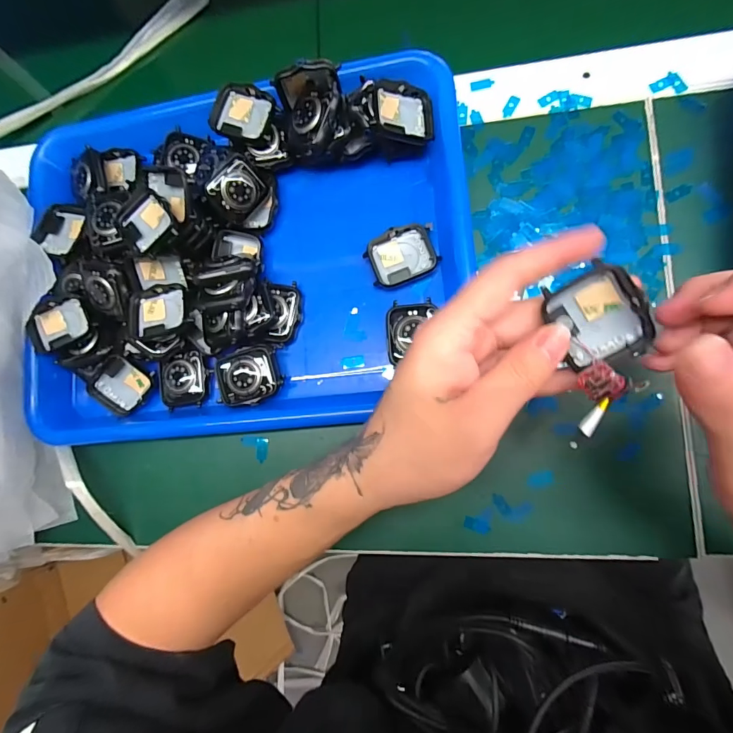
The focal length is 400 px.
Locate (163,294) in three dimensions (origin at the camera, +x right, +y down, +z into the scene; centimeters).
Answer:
(-14.7, -5.2, 29.0)

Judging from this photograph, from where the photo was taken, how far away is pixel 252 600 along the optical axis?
0.249 m

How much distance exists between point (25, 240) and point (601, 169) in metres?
0.418

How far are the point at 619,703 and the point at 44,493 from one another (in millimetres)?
436

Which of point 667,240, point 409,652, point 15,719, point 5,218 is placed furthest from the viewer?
point 409,652

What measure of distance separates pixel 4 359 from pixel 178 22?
1.039ft

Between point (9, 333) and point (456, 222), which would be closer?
point (456, 222)

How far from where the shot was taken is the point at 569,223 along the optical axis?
27.5 centimetres

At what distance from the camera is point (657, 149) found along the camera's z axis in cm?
27.1

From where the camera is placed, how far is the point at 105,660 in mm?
224

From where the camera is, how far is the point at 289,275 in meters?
0.311

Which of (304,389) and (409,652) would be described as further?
(409,652)

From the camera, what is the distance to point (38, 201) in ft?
1.058

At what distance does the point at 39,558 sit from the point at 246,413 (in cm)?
44.3

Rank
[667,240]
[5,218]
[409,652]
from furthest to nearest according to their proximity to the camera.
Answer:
[409,652] → [5,218] → [667,240]

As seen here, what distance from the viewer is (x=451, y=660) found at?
0.345 m

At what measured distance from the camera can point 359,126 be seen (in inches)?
10.76

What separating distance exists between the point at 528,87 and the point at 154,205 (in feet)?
0.911

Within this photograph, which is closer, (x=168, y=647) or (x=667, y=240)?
(x=168, y=647)

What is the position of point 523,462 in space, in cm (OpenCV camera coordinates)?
(10.4, 6.3, 26.5)

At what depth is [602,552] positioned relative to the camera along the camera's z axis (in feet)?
0.830

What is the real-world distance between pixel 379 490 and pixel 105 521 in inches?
9.16

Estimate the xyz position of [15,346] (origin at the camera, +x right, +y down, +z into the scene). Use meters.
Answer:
(-0.258, -0.015, 0.295)
